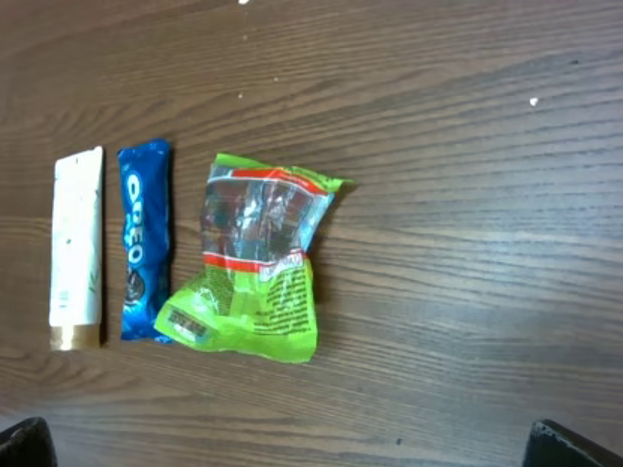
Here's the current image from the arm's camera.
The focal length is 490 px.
**With the blue Oreo pack at (143,159) as the fixed target, is the green crinkled plastic snack bag at (241,307) moved down or up in the image?
[A] down
[B] up**
B

**Tell me: does a rightward step of the gripper take it away from the green crinkled plastic snack bag at (241,307)?
[A] Yes
[B] No**
A

**Pretend the robot grabs the green crinkled plastic snack bag at (241,307) and brings it to the blue Oreo pack at (143,159). Does the gripper carry it left or right in the frame?
[A] right
[B] left**
B

**Will moving the gripper forward by 50 cm undershoot the blue Oreo pack at (143,159) at the fingertips?
[A] Yes
[B] No**
B

